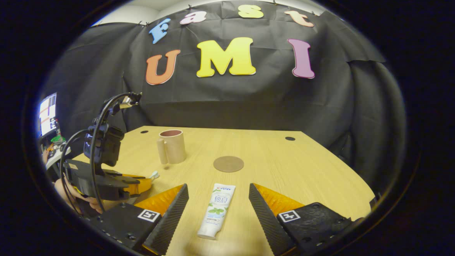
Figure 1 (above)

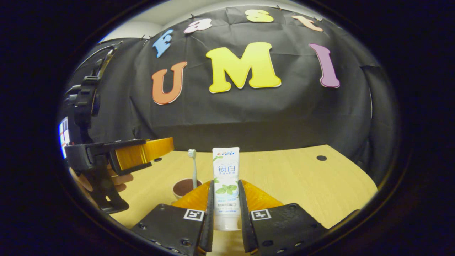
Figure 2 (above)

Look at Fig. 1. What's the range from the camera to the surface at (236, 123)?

It's about 72.4 cm away.

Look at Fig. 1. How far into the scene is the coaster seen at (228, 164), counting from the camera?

Its depth is about 35.6 cm.

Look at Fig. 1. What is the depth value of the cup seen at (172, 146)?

Around 33.4 cm.

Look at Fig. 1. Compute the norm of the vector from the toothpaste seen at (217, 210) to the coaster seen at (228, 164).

Close to 18.8 cm.

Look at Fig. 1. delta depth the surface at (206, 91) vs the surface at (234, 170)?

The surface at (206, 91) sits 36.7 cm further back.

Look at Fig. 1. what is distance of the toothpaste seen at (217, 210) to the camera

That's 17.3 cm.

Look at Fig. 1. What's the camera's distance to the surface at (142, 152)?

The depth is 41.5 cm.

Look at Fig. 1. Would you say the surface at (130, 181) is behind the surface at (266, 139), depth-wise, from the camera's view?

No

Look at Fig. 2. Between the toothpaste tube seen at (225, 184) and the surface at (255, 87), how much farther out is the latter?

The surface at (255, 87) sits 36.1 cm further back.

